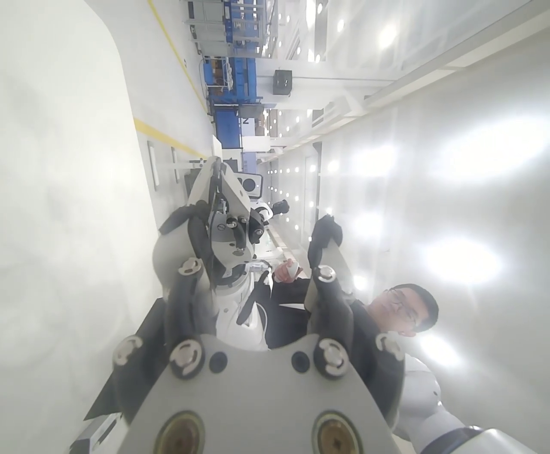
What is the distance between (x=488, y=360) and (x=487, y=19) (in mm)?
5452

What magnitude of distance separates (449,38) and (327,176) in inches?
142.49

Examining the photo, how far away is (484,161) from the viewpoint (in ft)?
10.578

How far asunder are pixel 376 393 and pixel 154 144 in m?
2.484

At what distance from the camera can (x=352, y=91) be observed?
5.175m

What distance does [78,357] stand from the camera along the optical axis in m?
0.265

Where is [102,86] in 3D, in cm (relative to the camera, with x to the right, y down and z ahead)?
(-29.3, -25.0, 34.5)

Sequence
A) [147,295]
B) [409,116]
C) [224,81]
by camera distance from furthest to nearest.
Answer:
[224,81]
[409,116]
[147,295]

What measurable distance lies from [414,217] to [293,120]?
4.824 metres

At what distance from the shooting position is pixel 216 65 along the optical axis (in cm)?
473.2

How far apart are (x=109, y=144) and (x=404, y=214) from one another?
531.0 cm

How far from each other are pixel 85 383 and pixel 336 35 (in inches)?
292.97

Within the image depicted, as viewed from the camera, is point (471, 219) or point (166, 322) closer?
point (166, 322)

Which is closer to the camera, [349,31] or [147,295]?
[147,295]

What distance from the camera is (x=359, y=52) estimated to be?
4.780 meters

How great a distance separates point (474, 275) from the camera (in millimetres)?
3371

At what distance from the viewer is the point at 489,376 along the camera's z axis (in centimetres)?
318.6

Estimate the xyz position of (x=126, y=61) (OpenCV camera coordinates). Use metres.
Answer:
(-1.159, -1.378, 1.609)

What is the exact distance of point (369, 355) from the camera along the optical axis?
0.219 ft

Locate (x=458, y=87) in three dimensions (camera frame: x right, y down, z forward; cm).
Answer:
(353.3, -250.1, 348.4)

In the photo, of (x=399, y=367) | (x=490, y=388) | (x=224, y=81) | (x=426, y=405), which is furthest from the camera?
(x=224, y=81)

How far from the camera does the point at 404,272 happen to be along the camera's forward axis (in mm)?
4380

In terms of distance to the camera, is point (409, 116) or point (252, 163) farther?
point (252, 163)
